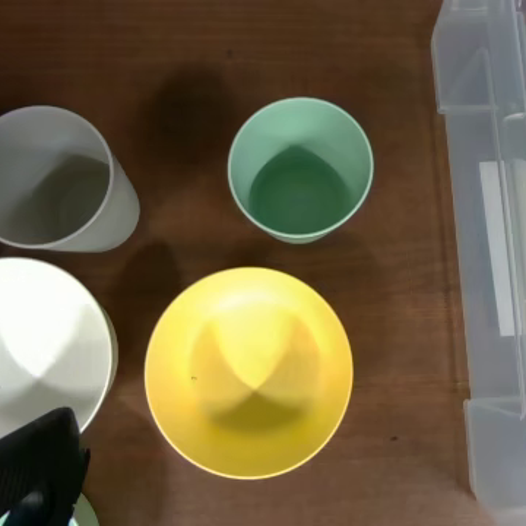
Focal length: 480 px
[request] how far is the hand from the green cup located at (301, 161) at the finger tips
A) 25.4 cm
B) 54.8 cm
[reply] A)
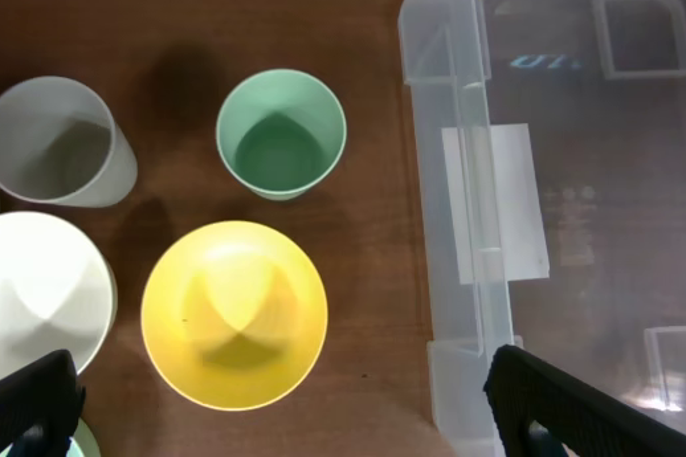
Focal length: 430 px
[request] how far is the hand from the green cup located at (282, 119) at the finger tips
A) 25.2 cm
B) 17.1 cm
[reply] A)
